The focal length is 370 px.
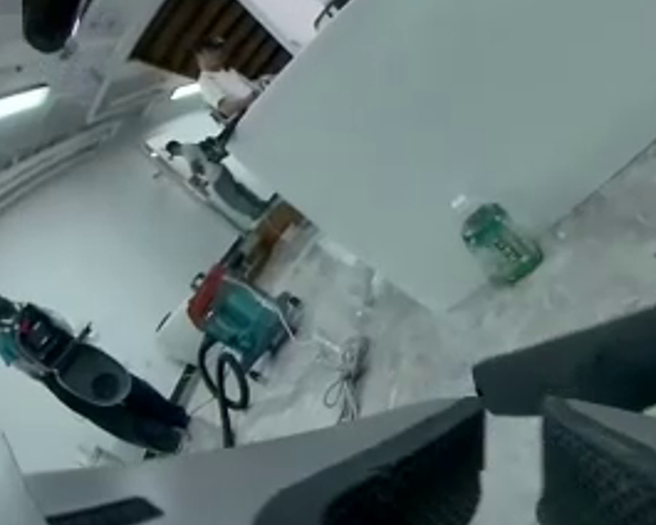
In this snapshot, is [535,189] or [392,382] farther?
[392,382]

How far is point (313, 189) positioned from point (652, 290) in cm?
60.0

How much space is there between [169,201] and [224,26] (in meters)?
2.348

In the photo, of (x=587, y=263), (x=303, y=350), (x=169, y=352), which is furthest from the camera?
(x=169, y=352)

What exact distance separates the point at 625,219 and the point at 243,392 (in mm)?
1490

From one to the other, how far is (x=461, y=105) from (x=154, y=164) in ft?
18.743

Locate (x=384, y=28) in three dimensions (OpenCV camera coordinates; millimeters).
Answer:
(63, -364, 531)

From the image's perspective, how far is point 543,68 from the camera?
499mm

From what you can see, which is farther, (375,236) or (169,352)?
(169,352)

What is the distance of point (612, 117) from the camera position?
50.9cm

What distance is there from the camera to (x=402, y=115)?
1.977 ft

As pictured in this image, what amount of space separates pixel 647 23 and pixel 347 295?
1286 mm

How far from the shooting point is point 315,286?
2021mm

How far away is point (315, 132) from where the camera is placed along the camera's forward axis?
651mm

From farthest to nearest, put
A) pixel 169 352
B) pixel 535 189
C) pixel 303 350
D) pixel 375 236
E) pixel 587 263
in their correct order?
pixel 169 352 > pixel 303 350 > pixel 375 236 > pixel 535 189 > pixel 587 263

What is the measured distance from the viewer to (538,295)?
594 millimetres

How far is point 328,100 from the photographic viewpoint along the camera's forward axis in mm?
616

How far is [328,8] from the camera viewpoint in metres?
3.470

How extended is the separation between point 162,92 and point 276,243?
2.837m

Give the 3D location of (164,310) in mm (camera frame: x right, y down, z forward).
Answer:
(-1832, 539, 4486)

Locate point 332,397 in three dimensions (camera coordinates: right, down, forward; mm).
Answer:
(-1, 382, 1101)

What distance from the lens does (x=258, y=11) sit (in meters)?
3.446

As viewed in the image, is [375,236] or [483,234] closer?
[483,234]
